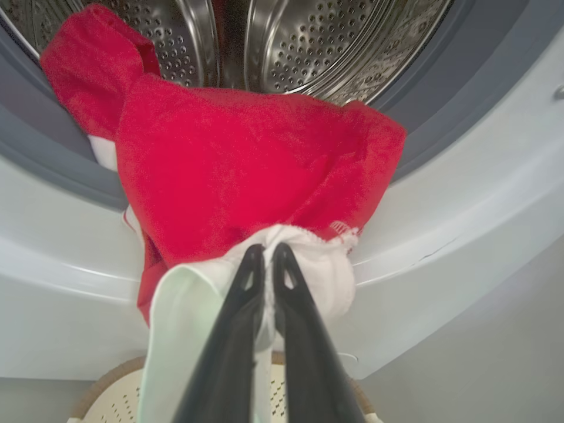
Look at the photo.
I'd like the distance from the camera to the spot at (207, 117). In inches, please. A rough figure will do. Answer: 6 in
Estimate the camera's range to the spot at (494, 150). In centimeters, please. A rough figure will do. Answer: 18 cm
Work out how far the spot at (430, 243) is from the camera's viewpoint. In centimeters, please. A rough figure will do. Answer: 23 cm
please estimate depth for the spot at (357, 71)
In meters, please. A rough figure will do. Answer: 0.47 m
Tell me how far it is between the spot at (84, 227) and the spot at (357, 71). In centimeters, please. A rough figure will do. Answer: 45 cm
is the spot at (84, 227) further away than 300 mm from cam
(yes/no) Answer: no
